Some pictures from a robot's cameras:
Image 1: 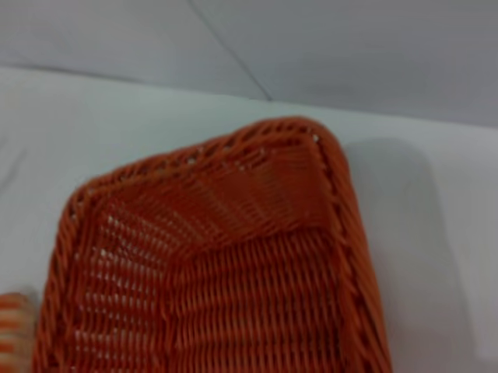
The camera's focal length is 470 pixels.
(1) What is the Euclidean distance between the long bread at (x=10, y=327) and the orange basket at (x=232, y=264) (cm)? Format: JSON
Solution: {"value_cm": 20.0}
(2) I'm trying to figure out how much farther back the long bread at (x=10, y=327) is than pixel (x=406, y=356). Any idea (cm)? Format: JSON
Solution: {"value_cm": 12.6}
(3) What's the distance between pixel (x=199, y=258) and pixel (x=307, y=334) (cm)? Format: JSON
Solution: {"value_cm": 10.2}
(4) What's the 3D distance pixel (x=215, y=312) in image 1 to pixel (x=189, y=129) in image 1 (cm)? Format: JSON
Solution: {"value_cm": 17.5}
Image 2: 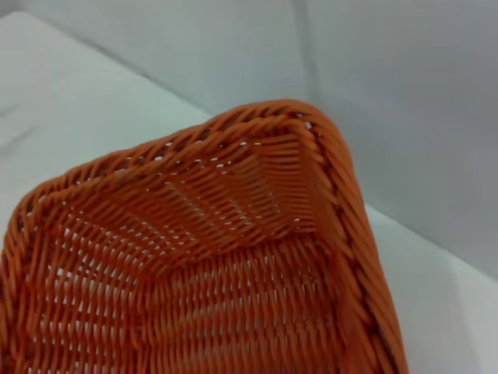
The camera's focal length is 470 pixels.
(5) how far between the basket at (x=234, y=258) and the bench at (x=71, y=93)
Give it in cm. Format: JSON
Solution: {"value_cm": 31.2}
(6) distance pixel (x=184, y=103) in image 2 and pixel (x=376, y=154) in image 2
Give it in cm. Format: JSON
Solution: {"value_cm": 24.2}
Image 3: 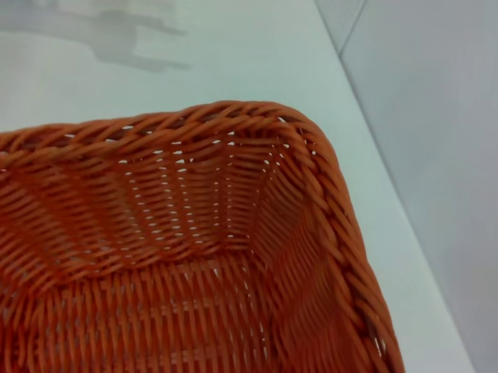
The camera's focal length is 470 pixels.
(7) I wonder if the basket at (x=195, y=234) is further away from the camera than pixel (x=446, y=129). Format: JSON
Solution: {"value": false}
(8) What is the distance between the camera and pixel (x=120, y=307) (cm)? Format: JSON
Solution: {"value_cm": 28.5}
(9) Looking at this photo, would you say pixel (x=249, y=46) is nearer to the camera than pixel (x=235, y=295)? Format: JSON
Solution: {"value": false}
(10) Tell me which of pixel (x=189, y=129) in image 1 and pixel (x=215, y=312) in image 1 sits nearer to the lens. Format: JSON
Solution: {"value": "pixel (x=215, y=312) in image 1"}
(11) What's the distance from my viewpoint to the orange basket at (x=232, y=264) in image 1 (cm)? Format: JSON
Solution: {"value_cm": 33.5}
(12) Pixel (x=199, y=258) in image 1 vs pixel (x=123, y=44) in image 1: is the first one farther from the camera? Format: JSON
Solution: {"value": false}
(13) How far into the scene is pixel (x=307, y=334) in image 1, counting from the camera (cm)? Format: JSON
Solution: {"value_cm": 29.1}
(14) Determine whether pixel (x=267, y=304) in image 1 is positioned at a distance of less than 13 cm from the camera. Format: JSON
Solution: {"value": false}
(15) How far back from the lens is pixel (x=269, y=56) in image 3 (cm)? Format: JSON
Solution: {"value_cm": 51.4}
